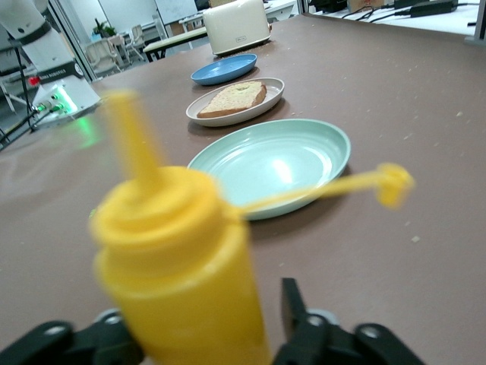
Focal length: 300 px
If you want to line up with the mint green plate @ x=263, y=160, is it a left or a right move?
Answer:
Right.
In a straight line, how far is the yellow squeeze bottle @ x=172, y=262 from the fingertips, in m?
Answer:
Looks like 0.097 m.
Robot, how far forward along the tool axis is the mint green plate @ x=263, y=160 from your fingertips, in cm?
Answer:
Looks like 22.8 cm.
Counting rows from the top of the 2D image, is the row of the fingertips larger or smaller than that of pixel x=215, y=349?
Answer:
The row number is smaller for the fingertips.
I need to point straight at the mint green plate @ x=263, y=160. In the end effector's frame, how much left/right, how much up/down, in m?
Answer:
Move the gripper 0.037 m to the right and 0.065 m up.
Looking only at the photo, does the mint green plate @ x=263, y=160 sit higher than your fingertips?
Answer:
Yes.
